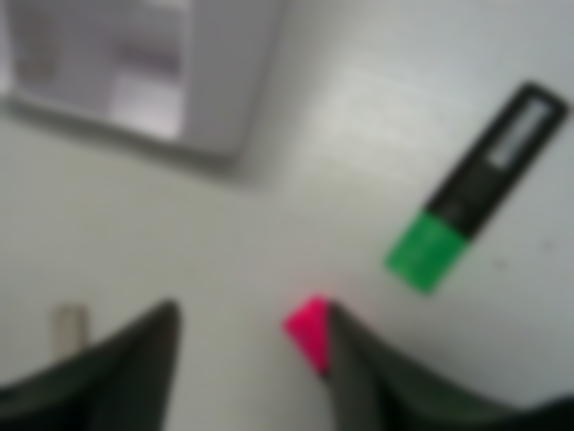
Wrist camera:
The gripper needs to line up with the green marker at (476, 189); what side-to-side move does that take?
Right by 0.099m.

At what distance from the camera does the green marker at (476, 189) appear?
0.213m.

